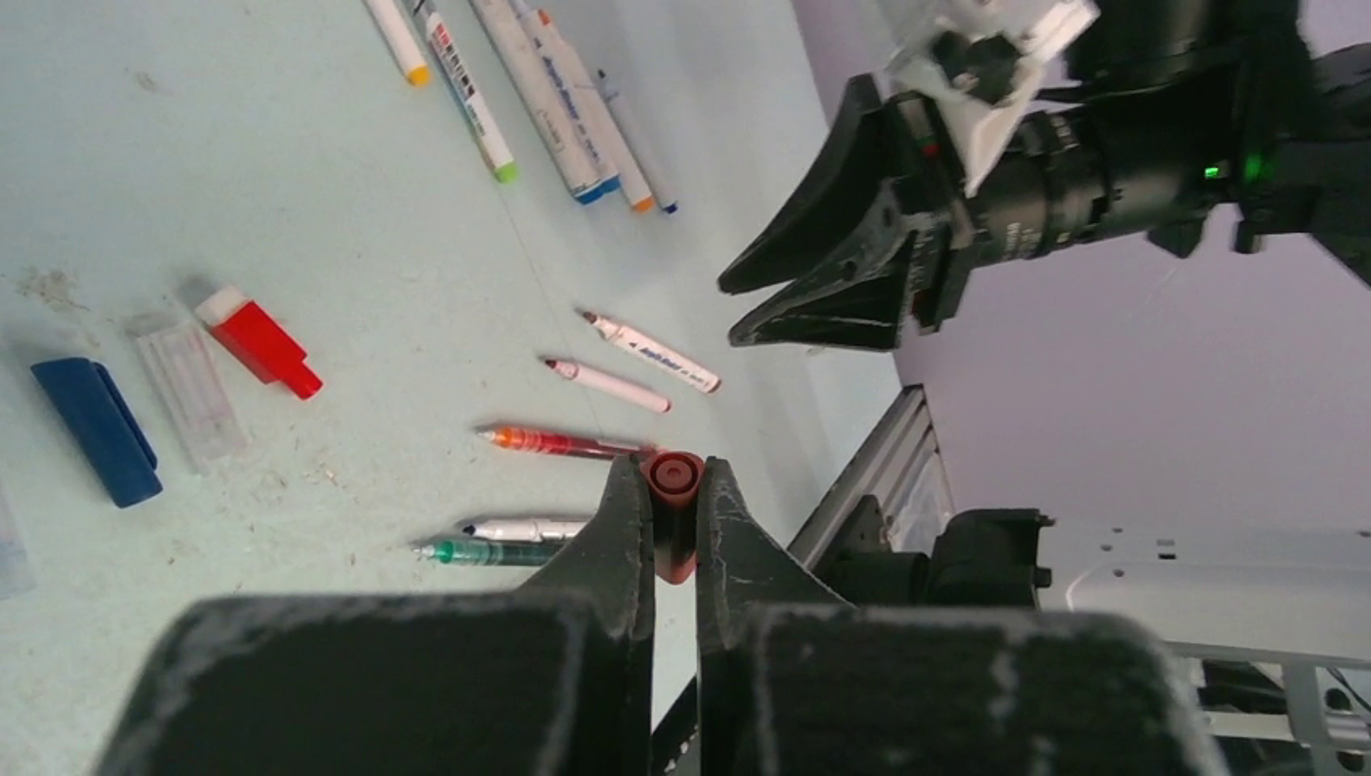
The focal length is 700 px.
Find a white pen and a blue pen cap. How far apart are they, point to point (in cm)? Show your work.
White pen: at (621, 335), depth ≈ 35.4 cm
Blue pen cap: at (73, 379), depth ≈ 17.6 cm
Difference in the image plane ≈ 12.6 cm
Depth difference = 35.4 - 17.6 = 17.8 cm
Total distance = √(difference in the image plane² + depth difference²) = √(12.6² + 17.8²) = 21.8 cm
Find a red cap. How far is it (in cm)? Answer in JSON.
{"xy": [244, 330], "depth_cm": 21.0}
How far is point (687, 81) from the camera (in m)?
0.460
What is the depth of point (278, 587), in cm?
21.7
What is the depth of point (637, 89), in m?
0.413
